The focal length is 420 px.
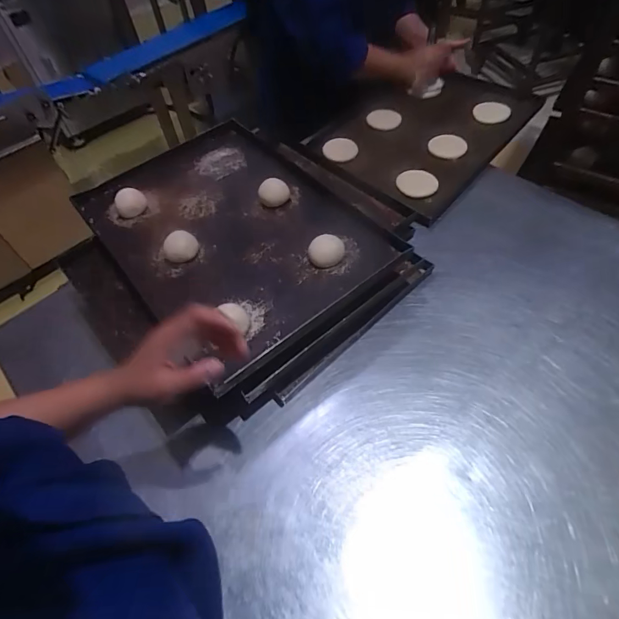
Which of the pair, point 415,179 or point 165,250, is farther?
point 415,179

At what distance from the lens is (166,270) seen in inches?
27.93

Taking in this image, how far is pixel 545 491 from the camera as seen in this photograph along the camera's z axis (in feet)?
1.839

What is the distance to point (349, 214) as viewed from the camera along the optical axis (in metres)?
0.771

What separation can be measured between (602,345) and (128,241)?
844 millimetres

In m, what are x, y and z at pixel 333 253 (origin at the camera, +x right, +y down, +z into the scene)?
(0.039, -0.092, 0.679)

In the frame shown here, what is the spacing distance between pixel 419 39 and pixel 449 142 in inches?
16.29

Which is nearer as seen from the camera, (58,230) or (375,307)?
(375,307)

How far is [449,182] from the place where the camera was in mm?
952

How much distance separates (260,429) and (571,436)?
46.0 cm

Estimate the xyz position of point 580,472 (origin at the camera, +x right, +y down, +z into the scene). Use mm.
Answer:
(375, 225, 574)

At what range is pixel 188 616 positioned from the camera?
0.901 feet

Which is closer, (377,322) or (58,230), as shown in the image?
(377,322)

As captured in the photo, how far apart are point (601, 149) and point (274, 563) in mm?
1339

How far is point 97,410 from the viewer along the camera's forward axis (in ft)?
1.361

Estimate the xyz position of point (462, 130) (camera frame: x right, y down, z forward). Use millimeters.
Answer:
(385, -453, 1049)

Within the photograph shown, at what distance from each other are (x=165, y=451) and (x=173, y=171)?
0.576 meters

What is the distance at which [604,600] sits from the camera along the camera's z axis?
49.0cm

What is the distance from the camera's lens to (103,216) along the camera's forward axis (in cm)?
81.0

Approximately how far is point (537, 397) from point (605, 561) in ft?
0.711

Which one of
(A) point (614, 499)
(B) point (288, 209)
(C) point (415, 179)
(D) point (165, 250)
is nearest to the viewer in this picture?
(A) point (614, 499)

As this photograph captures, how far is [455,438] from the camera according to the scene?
60.7 cm

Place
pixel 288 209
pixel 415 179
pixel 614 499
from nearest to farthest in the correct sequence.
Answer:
pixel 614 499 → pixel 288 209 → pixel 415 179
